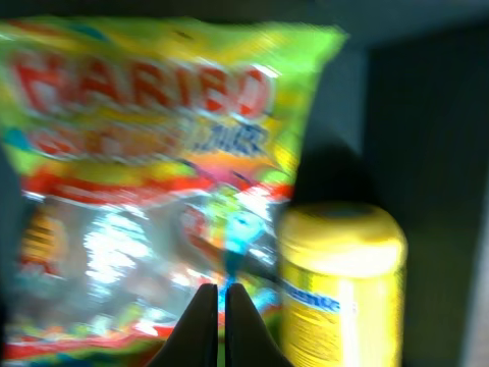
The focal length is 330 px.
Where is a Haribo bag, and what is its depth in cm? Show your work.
Position in the image: (148, 108)
Endpoints: (137, 19), (146, 347)
Size in pixels = sqrt((146 - 137)^2 + (347 - 19)^2) = 328 px
True size: about 15.4 cm
Depth = focal length * true size / size in pixels = 330 * 15.4 / 328 = 15.5 cm
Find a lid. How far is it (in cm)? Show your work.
Position in the image: (342, 238)
Endpoints: (279, 236), (404, 242)
Size in pixels = sqrt((404 - 279)^2 + (242 - 236)^2) = 125 px
True size: about 5.7 cm
Depth = focal length * true size / size in pixels = 330 * 5.7 / 125 = 15.0 cm
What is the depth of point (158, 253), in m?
0.168
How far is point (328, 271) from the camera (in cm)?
14.5
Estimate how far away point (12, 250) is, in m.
0.158
